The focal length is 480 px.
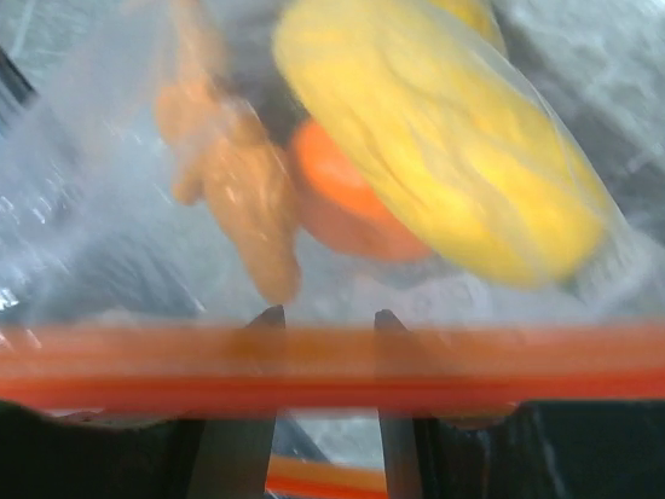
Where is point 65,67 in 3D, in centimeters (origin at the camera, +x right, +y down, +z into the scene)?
(-23.9, -16.4, 43.2)

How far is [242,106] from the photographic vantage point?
0.190 metres

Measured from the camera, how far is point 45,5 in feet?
1.390

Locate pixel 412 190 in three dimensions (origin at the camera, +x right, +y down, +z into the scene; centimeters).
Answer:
(2.2, -1.6, 12.8)

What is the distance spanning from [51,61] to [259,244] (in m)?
0.387

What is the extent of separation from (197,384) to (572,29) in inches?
8.00

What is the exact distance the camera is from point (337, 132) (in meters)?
0.137

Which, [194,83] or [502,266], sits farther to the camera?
[194,83]

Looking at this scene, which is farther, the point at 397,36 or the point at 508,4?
the point at 508,4

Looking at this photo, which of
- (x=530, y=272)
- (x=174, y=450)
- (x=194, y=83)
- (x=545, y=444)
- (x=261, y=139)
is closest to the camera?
(x=545, y=444)

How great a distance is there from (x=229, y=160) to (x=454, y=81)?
0.100 meters

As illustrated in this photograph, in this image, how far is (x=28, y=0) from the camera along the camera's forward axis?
0.437m

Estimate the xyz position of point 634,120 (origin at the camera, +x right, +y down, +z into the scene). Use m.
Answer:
(0.125, -0.054, 0.193)

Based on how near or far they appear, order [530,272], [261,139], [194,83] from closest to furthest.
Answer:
[530,272], [261,139], [194,83]

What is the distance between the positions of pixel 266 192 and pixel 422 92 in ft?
0.247

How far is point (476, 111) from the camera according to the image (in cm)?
11.9

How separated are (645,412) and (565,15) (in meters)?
0.210

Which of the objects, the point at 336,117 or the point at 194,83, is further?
the point at 194,83

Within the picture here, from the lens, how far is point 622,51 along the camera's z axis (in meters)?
0.188

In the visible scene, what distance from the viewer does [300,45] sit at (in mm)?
138

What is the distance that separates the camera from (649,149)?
19.2 centimetres

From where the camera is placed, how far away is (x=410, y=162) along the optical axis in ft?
0.414

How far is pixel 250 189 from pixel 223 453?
11.7cm
